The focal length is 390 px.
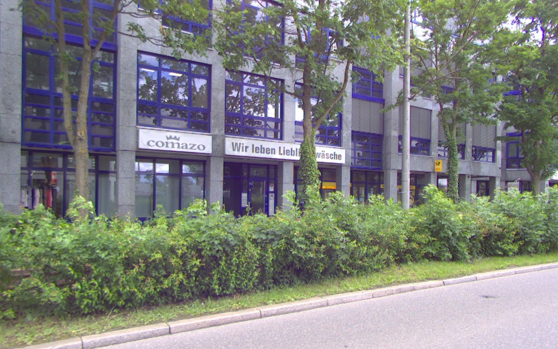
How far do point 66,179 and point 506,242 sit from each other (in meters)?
15.3

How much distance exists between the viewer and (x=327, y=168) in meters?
26.2

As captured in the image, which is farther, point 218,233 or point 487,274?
point 487,274

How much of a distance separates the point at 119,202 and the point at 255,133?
6668 millimetres

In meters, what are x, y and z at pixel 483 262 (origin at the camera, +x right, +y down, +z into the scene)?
(4.52, 1.88, 8.88)

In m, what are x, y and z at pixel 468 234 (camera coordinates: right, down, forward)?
(4.45, 1.37, 9.45)

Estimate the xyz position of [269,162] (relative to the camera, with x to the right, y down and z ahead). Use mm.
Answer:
(-518, -627, 21156)

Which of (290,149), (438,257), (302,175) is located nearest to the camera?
(438,257)

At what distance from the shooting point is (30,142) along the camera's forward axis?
12.9m

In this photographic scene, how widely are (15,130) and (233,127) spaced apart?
8280mm

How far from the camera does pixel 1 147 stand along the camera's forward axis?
38.9 ft

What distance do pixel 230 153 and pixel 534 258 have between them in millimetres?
11167

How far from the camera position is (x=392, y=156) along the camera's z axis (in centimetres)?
2289

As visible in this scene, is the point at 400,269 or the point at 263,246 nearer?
the point at 263,246

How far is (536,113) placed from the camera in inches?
824

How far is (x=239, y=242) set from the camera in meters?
5.66

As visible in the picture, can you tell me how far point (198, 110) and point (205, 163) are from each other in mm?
2134

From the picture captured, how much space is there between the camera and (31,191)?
14123 millimetres

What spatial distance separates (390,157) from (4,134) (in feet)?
61.1

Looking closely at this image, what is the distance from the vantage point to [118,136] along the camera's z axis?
1399cm

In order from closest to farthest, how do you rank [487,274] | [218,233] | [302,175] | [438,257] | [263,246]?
1. [218,233]
2. [263,246]
3. [487,274]
4. [438,257]
5. [302,175]

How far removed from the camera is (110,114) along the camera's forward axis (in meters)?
14.4

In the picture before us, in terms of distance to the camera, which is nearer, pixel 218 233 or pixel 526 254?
pixel 218 233
